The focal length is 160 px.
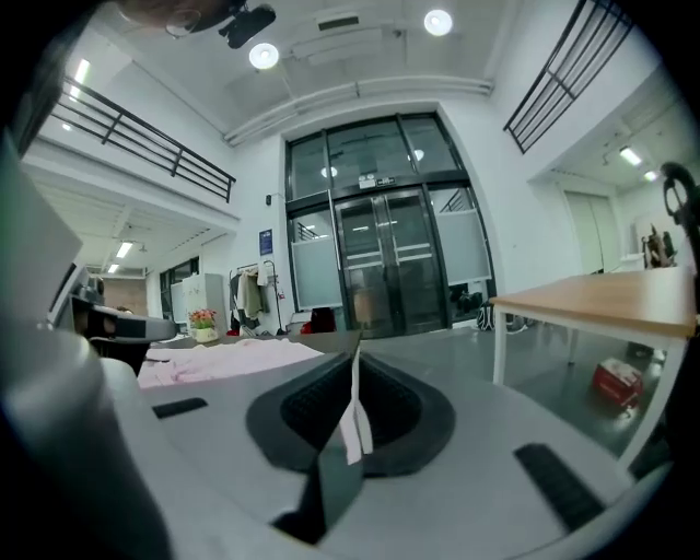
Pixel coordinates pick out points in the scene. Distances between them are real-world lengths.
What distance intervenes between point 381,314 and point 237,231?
315.6 centimetres

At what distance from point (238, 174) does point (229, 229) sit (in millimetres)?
1419

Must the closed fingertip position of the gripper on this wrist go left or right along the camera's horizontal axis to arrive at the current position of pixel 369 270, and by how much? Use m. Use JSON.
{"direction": "right", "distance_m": 0.276}

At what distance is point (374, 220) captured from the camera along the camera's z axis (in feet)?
8.795

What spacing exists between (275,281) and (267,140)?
128.01 inches

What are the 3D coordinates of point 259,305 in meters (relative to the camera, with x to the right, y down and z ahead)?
(-1.473, 0.503, 2.387)

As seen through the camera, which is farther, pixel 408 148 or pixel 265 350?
pixel 408 148

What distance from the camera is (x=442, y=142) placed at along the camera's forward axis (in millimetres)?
2572

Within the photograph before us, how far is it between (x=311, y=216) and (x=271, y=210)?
0.735 metres

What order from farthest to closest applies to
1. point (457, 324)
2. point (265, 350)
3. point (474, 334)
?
point (457, 324), point (474, 334), point (265, 350)

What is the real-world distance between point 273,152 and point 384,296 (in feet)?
11.947

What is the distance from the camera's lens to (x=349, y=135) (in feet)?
9.558

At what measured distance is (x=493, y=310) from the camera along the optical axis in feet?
6.104

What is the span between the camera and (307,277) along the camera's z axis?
9.551ft

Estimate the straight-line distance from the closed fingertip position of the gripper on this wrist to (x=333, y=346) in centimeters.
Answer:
51.5

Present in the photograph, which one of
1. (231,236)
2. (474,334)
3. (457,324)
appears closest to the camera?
(474,334)

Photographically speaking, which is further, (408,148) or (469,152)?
(408,148)

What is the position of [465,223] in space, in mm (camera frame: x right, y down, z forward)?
(1924, -860, 2430)

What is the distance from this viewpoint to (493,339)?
1.631 m

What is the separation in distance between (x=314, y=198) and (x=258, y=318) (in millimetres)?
2410

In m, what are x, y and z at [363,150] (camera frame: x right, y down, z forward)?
(0.221, -2.477, 2.843)

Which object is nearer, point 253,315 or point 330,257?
point 253,315

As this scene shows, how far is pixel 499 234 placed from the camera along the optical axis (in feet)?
6.605

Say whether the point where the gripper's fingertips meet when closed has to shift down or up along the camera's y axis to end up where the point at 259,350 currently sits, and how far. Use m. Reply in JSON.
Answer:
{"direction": "down", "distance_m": 0.242}

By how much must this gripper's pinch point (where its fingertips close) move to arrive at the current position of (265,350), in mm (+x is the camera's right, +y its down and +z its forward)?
(-323, 236, 440)

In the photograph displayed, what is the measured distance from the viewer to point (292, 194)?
307.0 cm

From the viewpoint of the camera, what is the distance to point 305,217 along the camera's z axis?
9.764 ft
